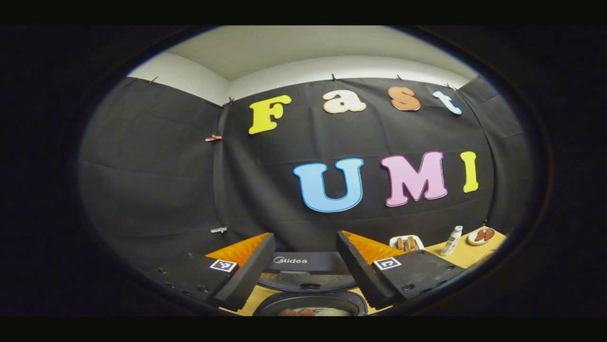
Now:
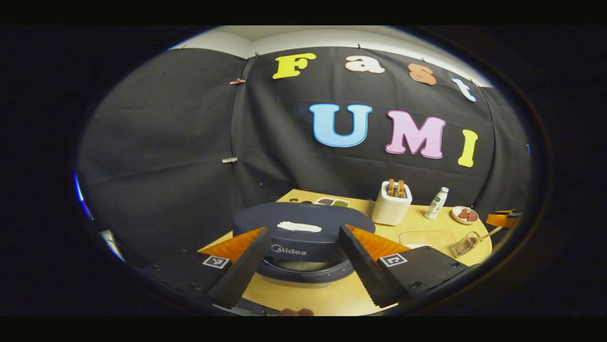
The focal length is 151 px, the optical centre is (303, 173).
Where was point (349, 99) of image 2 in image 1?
[336, 154]
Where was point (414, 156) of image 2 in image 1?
[418, 203]
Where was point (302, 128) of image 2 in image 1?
[290, 194]
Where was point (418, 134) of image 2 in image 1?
[418, 178]
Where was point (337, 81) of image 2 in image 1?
[319, 131]
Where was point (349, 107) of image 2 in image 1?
[337, 164]
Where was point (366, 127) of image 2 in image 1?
[360, 184]
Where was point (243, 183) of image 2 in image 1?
hidden
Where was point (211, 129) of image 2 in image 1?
[193, 198]
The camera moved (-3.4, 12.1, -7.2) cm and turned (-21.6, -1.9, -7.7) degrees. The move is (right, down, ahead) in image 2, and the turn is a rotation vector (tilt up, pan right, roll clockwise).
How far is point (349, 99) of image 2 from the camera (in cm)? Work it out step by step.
In image 1: (336, 154)
Lens distortion: too large to triangulate
Depth by eye ≈ 71.3 cm
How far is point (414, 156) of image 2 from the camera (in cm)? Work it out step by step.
In image 1: (418, 203)
Lens distortion: too large to triangulate
Depth by eye ≈ 68.7 cm
